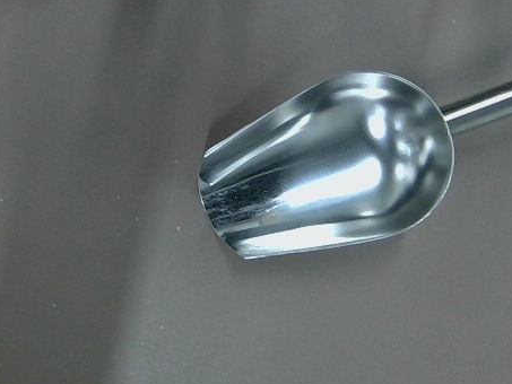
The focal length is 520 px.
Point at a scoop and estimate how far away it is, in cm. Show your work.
Pixel: (328, 163)
Endpoints: (367, 72), (393, 235)
Span in pixels = sqrt((393 - 367)^2 + (235 - 72)^2) = 165 px
Actual span: about 9.9 cm
Distance = focal length * actual span / span in pixels = 520 * 9.9 / 165 = 31.2 cm
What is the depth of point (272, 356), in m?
0.331
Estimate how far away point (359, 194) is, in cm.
31.7
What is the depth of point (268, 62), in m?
0.341
